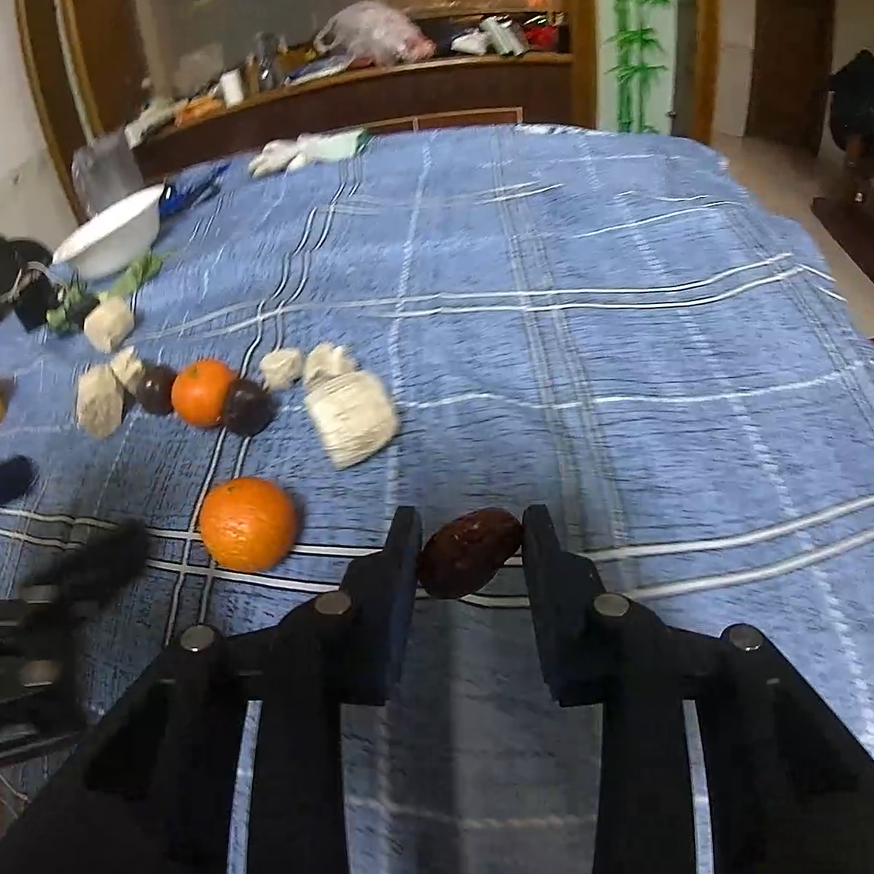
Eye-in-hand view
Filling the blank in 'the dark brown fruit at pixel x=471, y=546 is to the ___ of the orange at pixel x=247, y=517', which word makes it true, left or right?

Right

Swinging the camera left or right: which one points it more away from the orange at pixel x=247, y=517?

Right

